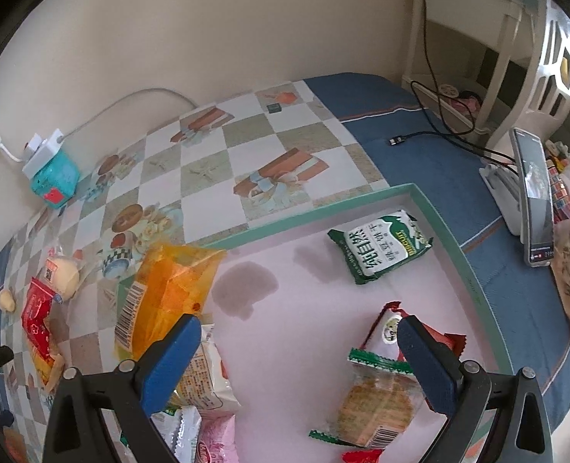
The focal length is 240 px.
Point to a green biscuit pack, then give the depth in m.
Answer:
[381, 247], 0.170 m

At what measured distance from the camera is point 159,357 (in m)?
0.068

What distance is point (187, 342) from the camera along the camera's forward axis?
88 millimetres

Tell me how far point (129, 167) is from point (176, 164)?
0.105 meters

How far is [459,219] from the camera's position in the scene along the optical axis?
205 mm

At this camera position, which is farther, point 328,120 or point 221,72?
point 221,72

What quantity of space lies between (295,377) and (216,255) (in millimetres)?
105

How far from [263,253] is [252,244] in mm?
14

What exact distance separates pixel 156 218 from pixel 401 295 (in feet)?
0.864

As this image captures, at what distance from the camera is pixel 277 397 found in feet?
0.470

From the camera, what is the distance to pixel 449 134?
10.87 inches

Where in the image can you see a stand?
(505, 201)

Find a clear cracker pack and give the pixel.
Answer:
(374, 402)

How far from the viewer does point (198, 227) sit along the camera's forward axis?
9.06 inches

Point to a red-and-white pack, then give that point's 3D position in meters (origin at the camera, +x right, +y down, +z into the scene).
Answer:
[387,331], at (0.068, 0.066, 0.136)

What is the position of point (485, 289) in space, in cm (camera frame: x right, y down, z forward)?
(19.5, 5.3, 16.4)

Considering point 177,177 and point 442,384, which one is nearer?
point 442,384

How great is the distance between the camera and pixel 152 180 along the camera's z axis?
0.281m

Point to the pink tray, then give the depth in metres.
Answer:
(452,241), 0.163 metres

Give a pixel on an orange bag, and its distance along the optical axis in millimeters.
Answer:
(166,287), 131 millimeters

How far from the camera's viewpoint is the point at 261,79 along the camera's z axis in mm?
368

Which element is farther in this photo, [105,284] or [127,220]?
[127,220]

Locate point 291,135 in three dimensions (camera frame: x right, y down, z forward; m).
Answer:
(0.007, -0.124, 0.287)
